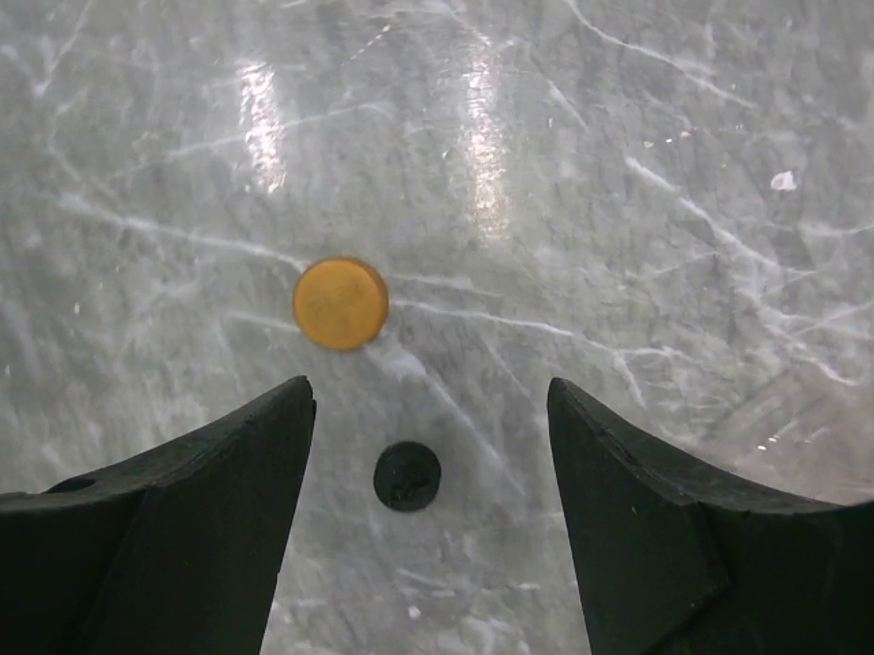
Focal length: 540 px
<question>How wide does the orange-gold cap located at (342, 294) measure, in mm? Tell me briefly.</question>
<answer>The orange-gold cap located at (342, 294) is approximately 40 millimeters in width.</answer>
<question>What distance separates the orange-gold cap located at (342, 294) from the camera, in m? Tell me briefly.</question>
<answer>From the lens, the orange-gold cap located at (342, 294) is about 0.226 meters away.</answer>
